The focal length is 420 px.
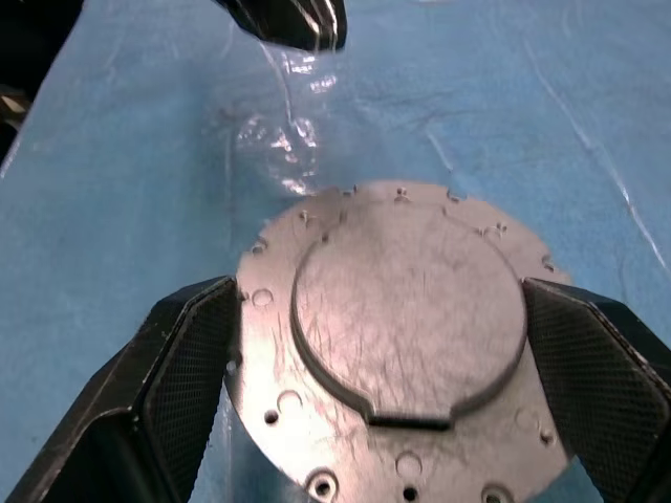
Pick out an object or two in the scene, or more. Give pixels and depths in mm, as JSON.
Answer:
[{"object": "flat silver lid", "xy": [409, 313], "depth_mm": 92}]

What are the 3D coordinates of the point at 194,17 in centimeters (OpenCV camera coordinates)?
(-10.3, -17.9, 31.1)

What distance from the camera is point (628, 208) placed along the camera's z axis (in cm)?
17.3

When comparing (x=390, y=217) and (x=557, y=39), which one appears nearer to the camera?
(x=390, y=217)

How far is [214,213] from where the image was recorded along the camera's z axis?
0.188 meters

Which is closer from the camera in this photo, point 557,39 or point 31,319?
point 31,319

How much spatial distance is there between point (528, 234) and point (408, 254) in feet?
0.124

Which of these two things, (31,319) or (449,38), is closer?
(31,319)

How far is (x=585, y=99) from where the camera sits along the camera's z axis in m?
0.219

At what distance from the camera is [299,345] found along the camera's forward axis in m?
0.092

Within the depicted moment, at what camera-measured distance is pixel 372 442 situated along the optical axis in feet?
0.263

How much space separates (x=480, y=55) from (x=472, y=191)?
12.1 centimetres

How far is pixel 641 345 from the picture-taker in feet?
0.219

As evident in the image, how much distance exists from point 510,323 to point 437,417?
2.7 centimetres

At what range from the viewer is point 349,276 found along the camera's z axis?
0.098 metres

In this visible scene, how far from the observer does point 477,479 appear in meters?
0.077

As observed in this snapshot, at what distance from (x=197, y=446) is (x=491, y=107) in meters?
0.215

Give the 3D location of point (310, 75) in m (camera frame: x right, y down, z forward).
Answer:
(-0.012, -0.108, 0.251)
